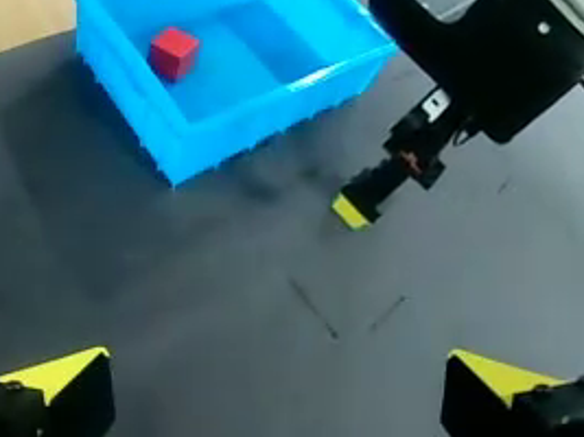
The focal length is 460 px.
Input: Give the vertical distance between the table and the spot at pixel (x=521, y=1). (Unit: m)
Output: 0.216 m
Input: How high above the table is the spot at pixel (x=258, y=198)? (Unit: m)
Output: 0.000 m
